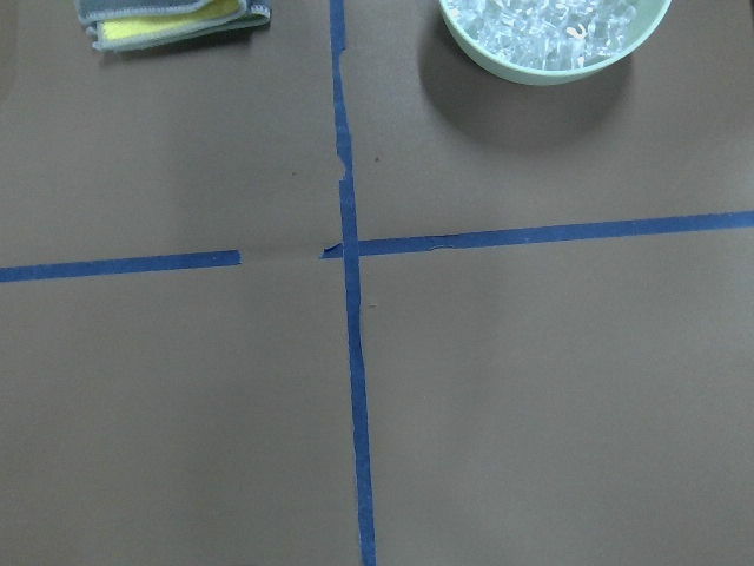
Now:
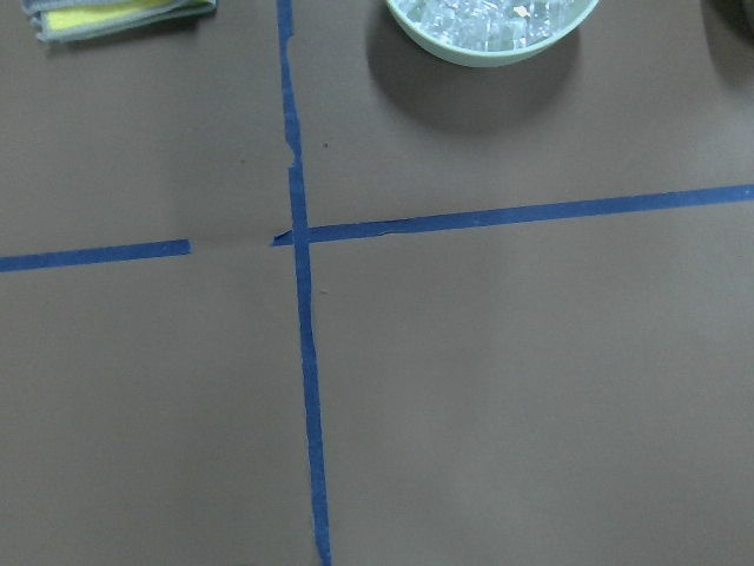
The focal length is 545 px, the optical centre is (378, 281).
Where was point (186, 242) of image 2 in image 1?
[236, 253]
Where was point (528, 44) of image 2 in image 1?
[586, 64]
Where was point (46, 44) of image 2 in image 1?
[101, 53]
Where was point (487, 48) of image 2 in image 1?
[544, 67]
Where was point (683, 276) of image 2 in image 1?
[735, 297]
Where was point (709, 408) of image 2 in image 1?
out of view
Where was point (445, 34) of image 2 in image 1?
[503, 52]
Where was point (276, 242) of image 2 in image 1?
[325, 254]
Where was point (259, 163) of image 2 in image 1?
[311, 175]
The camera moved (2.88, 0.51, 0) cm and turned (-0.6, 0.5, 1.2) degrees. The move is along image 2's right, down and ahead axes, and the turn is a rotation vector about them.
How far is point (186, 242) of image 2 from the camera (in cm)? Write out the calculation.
Match in image 1: (236, 253)
Lens distortion: small
Corrected for the turn = (236, 253) rotated by (0.6, -0.5, -1.2) degrees = (230, 250)
Disparity in x = 230 - 186 = 44 px
Pixels from centre = 230 - 378 = -148 px
Depth = (focal length * move right - pixels from centre * move ahead) / disparity = (545 * 2.88 - (-148) * 0) / 44 = (1569.6 - 0) / 44 = 1569.6 / 44 = 35.7 cm
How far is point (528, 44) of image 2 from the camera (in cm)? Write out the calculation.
Match in image 1: (586, 64)
Lens distortion: small
Corrected for the turn = (586, 64) rotated by (0.6, -0.5, -1.2) degrees = (577, 54)
Disparity in x = 577 - 528 = 49 px
Pixels from centre = 577 - 378 = 199 px
Depth = (focal length * move right - pixels from centre * move ahead) / disparity = (545 * 2.88 - 199 * 0) / 49 = (1569.6 - 0) / 49 = 1569.6 / 49 = 32.0 cm
